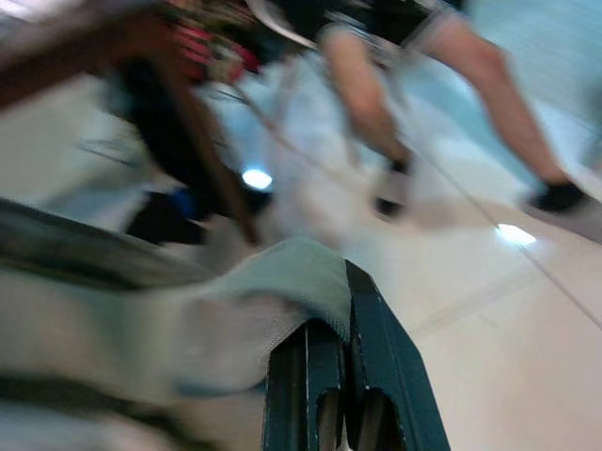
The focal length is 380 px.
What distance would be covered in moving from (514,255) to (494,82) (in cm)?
44.6

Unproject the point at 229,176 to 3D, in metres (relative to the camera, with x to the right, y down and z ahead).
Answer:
(-0.173, -0.103, 0.932)

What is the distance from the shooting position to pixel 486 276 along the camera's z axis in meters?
0.982

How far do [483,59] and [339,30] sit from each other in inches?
14.11

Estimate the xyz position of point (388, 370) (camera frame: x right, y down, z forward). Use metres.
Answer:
(0.016, 0.028, 0.069)

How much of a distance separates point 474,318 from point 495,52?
2.113ft

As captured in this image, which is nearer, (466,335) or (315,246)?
(315,246)

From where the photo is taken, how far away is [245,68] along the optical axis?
103.4 centimetres

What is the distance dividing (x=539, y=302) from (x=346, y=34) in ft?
2.557

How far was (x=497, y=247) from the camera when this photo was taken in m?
1.030

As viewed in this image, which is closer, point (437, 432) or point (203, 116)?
point (437, 432)

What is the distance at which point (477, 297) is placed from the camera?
95.2 centimetres

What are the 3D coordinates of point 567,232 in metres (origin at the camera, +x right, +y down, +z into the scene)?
(0.698, 0.038, 0.994)

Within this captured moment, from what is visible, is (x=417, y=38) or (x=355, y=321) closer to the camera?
(x=355, y=321)

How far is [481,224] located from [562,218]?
0.630ft

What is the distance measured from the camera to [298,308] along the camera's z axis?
3.01 inches

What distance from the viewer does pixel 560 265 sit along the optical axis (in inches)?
37.62

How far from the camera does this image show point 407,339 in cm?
7.7

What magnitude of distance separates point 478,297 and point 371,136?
0.484 m

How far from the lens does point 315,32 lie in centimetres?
96.2

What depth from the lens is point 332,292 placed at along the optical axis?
0.081 meters
